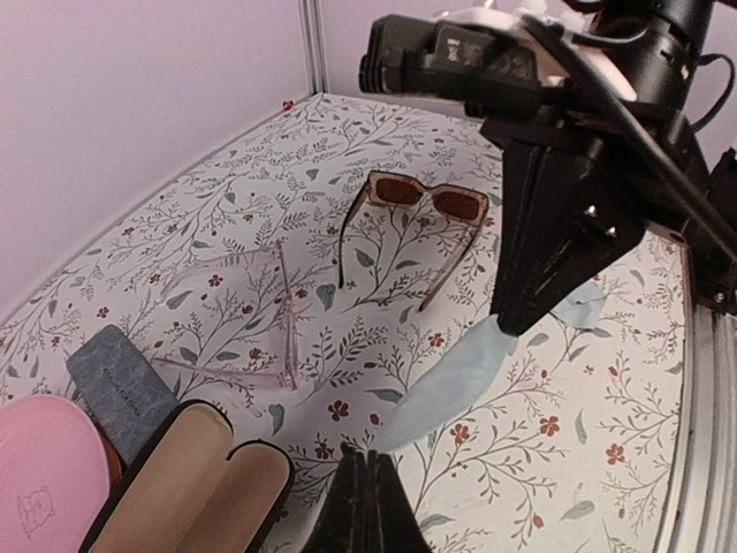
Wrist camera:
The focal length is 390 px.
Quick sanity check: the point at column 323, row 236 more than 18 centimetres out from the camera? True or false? True
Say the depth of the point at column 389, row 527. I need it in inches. Somewhere near 2.4 inches.
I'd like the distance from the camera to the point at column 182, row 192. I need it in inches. The depth is 20.8 inches.
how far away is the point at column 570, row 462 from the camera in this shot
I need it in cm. Looks like 24.7 centimetres.
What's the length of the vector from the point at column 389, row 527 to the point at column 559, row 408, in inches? Around 10.8 inches.
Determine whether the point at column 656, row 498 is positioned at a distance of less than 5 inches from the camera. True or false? False
